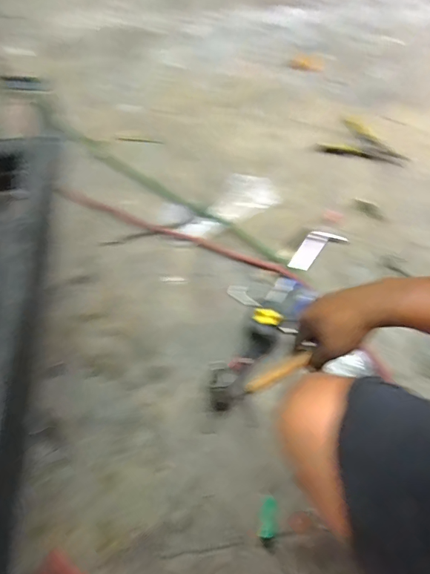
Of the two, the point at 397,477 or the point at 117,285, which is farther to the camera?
the point at 117,285

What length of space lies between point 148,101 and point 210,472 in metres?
1.14

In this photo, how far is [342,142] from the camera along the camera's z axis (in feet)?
3.86

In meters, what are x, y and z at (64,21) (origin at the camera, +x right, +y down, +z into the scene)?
(-0.609, -1.072, 1.667)

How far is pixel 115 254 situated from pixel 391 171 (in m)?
0.77

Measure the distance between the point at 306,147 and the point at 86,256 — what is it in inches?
27.52

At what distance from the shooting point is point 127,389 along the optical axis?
0.89 m

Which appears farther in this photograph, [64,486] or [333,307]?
[64,486]

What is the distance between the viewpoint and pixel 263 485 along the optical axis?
76.8cm

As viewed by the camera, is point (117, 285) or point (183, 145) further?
point (183, 145)

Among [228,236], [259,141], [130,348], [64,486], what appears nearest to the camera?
[64,486]

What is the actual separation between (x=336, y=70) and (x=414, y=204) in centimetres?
58.9

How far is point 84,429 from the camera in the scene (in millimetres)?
831

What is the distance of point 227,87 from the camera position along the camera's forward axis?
134.3 centimetres

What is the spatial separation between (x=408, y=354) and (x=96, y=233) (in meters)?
0.77

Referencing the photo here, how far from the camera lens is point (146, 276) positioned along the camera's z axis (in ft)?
3.30

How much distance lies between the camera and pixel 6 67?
1.51 meters

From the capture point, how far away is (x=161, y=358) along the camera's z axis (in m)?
0.92

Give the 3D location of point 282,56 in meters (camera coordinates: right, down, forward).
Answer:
(0.223, -0.764, 1.372)

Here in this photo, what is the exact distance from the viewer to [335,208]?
1065 millimetres

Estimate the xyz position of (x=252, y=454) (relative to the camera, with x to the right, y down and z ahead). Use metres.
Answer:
(0.072, 0.322, 0.795)

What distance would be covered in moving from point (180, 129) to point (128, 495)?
101.0 centimetres

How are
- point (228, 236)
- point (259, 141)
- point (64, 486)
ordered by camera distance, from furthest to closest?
point (259, 141) > point (228, 236) > point (64, 486)
